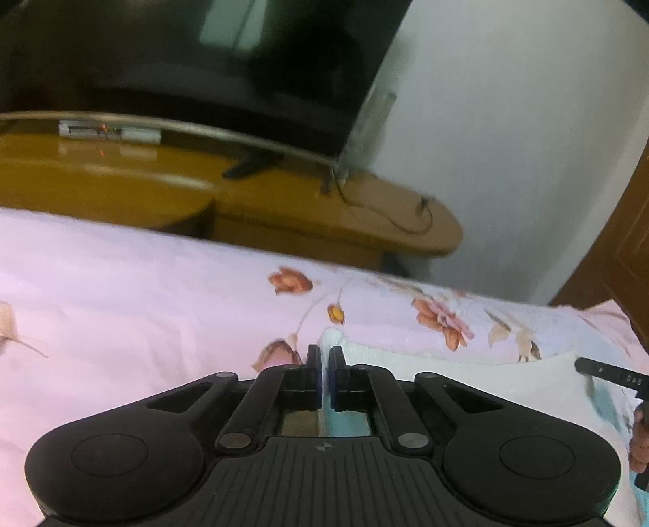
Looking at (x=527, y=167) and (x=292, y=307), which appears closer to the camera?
(x=292, y=307)

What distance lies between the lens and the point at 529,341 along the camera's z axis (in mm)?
305

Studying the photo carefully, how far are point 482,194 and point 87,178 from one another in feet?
4.00

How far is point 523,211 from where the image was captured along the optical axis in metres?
1.11

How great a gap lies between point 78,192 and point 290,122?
1.405ft

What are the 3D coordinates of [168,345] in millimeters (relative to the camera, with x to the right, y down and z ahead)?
(-82, 34, 144)

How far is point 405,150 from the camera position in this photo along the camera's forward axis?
88.3 cm

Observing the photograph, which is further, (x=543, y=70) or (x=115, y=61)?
(x=543, y=70)

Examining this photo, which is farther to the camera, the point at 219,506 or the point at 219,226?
the point at 219,226

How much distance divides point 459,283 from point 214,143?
1.16 meters

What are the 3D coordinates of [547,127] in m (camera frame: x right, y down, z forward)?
(0.901, -0.617, 0.860)

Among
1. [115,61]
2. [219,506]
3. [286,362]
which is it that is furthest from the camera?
[115,61]

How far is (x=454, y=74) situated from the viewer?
0.73 m

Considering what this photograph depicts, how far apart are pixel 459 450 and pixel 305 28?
0.65 metres

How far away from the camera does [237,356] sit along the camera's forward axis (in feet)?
0.52

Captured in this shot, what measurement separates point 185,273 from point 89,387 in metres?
0.10

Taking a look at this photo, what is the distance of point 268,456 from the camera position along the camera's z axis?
0.06 m

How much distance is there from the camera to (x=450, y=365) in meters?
0.21

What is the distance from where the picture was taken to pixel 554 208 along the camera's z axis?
1.12 metres

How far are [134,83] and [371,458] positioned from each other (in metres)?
0.69

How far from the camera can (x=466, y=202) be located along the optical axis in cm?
103.9

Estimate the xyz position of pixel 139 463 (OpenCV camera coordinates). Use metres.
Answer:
(-0.038, 0.038, 0.046)

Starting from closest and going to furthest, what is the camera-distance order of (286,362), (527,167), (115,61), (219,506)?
(219,506) < (286,362) < (115,61) < (527,167)
